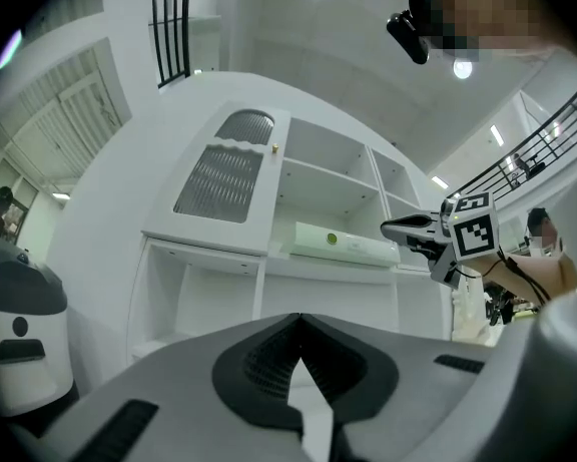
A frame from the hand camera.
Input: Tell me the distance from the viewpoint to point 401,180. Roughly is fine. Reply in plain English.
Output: It's about 72 cm away.
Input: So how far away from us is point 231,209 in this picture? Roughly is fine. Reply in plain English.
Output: Maybe 35 cm.
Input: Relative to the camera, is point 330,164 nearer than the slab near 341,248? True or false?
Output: False
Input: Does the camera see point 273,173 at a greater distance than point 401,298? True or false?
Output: False
